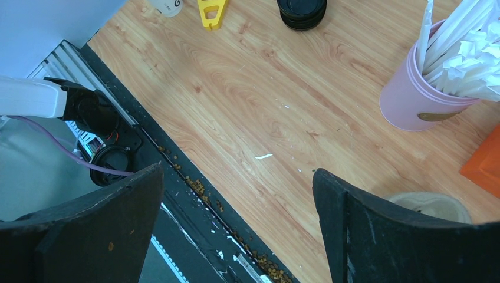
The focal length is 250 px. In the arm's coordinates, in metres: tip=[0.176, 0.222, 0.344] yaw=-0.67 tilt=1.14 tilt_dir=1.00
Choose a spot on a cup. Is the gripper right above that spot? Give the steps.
Cup: at (417, 106)
Going straight down, the gripper lands at: (285, 193)
Error right in the picture ≈ 0.196 m
Error up in the picture ≈ 0.110 m
Picture right, in the arm's axes = (cos(yaw), sin(yaw)) = (cos(-0.67), sin(-0.67)) = (0.784, -0.621)
Picture up, in the arm's axes = (-sin(yaw), cos(yaw)) = (0.621, 0.784)
Move = error right × picture right + error up × picture up = 0.196 × (0.784, -0.621) + 0.110 × (0.621, 0.784) = (0.222, -0.035) m
Target = tip + move = (0.176, 0.222) + (0.222, -0.035) = (0.398, 0.187) m
Length of the move = √(0.222² + (-0.035)²) = 0.225 m
Lined up (within 0.02 m)? 0.225 ≥ 0.02, so no
